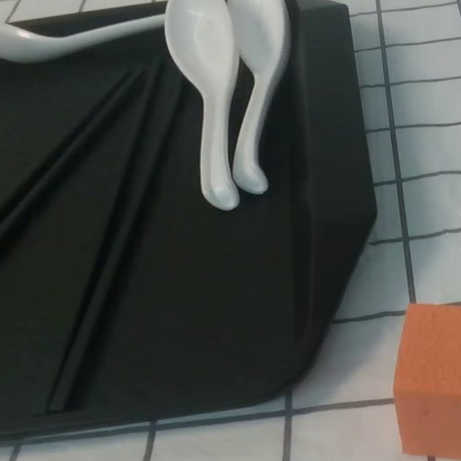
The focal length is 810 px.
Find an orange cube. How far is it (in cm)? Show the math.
Position in the image: (455, 379)
Edges: (450, 458), (454, 305)
Size in the image = √((454 - 450)² + (458 - 305)²) = 153 px
True size ≈ 4.6 cm
Distance from the camera = focal length · true size / size in the image = 810 · 4.6 / 153 = 24.4 cm
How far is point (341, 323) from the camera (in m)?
0.288
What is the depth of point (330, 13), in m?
0.397
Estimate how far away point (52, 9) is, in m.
0.481
